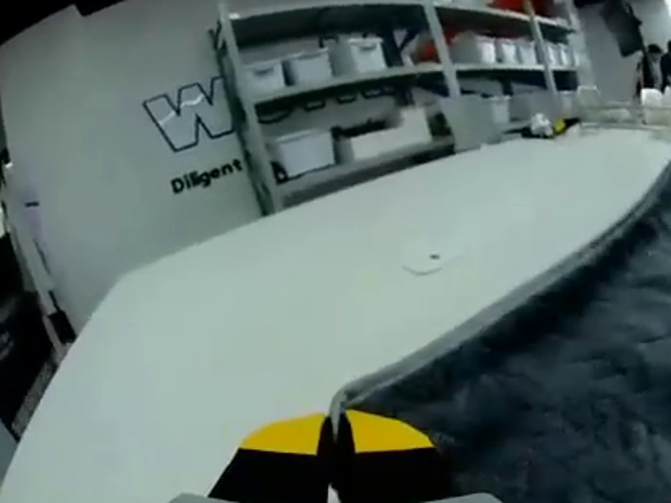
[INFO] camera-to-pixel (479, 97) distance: 217 cm
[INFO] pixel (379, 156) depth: 228 cm
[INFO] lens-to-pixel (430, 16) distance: 207 cm
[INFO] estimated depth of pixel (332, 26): 237 cm
